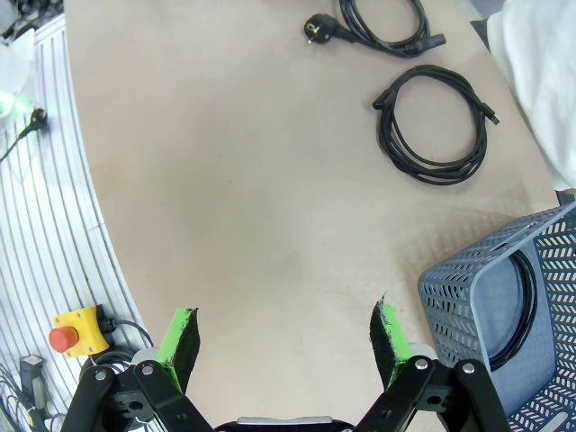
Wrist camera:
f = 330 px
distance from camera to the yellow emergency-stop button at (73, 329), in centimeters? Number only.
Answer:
40.0
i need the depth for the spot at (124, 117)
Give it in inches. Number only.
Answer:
13.9
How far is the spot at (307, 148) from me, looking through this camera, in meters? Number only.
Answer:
0.362
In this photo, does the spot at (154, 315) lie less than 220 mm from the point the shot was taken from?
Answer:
Nope
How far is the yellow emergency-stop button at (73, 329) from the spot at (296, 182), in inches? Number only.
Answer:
15.6
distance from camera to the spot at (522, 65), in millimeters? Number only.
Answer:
350
